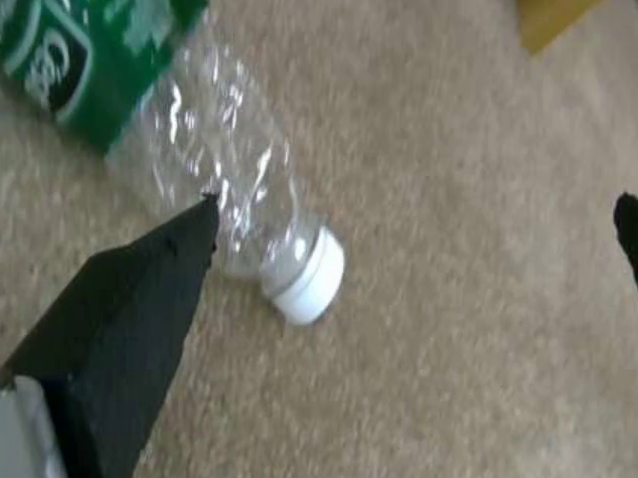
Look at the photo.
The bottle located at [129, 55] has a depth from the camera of 18 centimetres.
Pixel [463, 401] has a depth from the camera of 28 centimetres.
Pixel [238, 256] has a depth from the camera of 21 centimetres.
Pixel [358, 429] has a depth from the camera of 23 centimetres.
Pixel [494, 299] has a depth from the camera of 34 centimetres.
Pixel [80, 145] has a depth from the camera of 19 centimetres.
